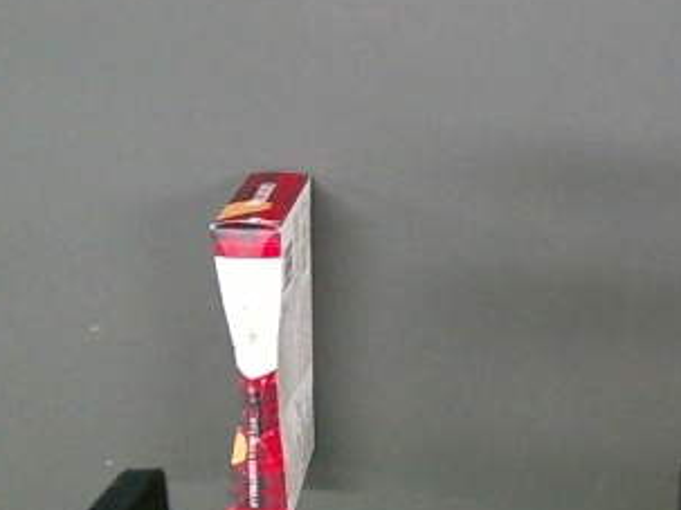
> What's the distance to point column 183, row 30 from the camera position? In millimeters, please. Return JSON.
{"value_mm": 575}
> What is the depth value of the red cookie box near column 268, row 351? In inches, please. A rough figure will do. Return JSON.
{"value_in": 21}
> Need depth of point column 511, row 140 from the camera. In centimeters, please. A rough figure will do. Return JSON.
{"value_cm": 56}
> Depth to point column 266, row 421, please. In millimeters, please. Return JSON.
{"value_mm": 550}
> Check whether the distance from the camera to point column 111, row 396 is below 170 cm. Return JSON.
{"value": true}
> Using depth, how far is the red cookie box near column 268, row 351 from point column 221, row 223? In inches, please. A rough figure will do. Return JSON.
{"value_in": 3}
